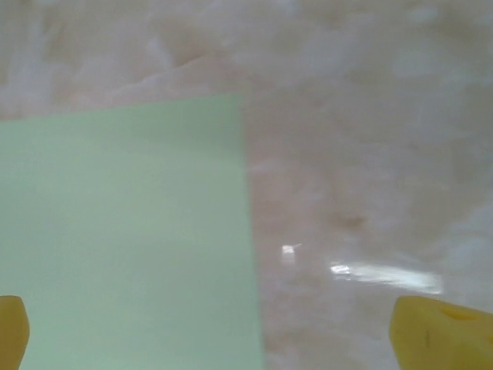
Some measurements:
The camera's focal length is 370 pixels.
sideways offset the creased green paper sheet at (107, 216) vs gripper
Reply in plain English. -> Estimate: 60 millimeters left.
Compute the distance along the gripper's forward axis from the finger tips to the creased green paper sheet at (107, 216). Reply in plain English. -> 122 millimeters ahead.
